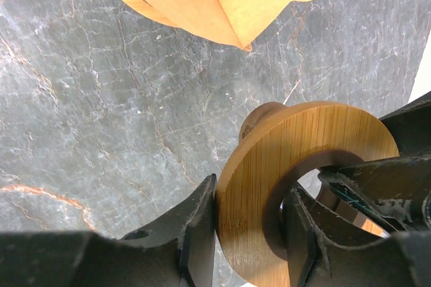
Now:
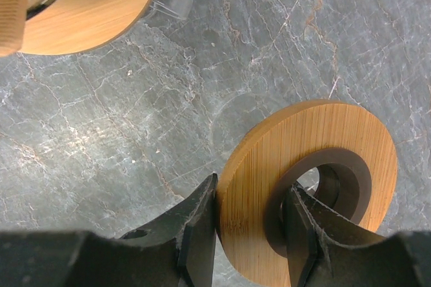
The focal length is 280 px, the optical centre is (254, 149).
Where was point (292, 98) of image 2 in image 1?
[267, 88]
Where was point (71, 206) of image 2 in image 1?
[71, 141]
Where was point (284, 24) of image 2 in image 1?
[277, 33]
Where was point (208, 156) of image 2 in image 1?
[198, 119]
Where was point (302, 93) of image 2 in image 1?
[274, 86]
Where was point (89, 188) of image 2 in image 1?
[93, 128]
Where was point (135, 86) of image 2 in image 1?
[159, 49]
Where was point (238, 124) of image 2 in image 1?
[226, 99]
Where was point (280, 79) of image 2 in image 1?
[264, 72]
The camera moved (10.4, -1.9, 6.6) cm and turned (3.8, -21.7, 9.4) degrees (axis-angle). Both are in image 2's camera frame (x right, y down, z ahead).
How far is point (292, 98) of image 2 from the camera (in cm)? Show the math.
Match in image 1: (267, 88)
Lens distortion: small
Without the rotation = (267, 88) rotated by (-3.8, 21.7, -9.4) degrees = (369, 92)
Shift in x = 369 - 292 = 77 px
Pixels from centre = 369 - 254 = 115 px
Depth = (focal length · move right - pixels from centre · move ahead) / shift = (280 · 10.4 - 115 · 6.6) / 77 = (2912 - 759) / 77 = 2153 / 77 = 28.0 cm
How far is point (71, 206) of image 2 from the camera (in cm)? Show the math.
Match in image 1: (71, 141)
Lens distortion: small
Without the rotation = (71, 141) rotated by (-3.8, 21.7, -9.4) degrees = (199, 177)
Shift in x = 199 - 71 = 128 px
Pixels from centre = 199 - 254 = -55 px
Depth = (focal length · move right - pixels from centre · move ahead) / shift = (280 · 10.4 - (-55) · 6.6) / 128 = (2912 - (-363)) / 128 = 3275 / 128 = 25.6 cm
